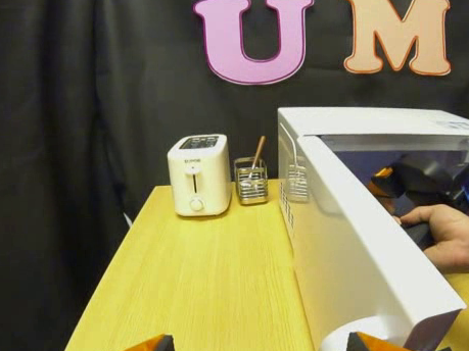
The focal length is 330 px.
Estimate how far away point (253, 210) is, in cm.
75.9
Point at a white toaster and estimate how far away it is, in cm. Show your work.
Position in the image: (199, 153)
Opposite edges: (169, 179), (230, 172)
Span in the image = sqrt((230 - 169)**2 + (179 - 172)**2) = 61 px
Real span ~ 13.5 cm
Depth = focal length * real span / span in the image = 330 * 13.5 / 61 = 73.0 cm
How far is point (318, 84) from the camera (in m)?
0.842
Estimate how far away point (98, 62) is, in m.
0.777
